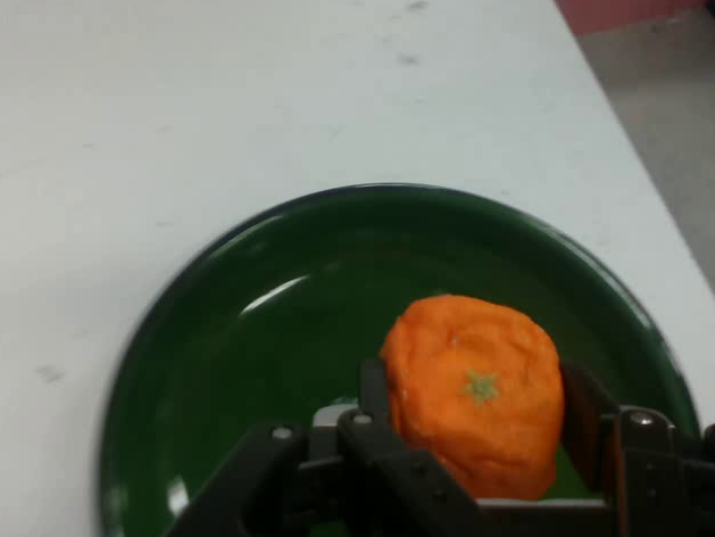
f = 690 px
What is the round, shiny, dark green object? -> It is a plate or shallow bowl.
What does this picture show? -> A black robot gripper holds a soft-looking orange object with a small green star shape on it over a round, dark green dish on a white table.
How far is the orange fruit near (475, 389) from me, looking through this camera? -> Roughly 16.0 cm
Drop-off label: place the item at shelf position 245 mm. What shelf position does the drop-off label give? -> 245 mm
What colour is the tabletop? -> White, with some grey marks
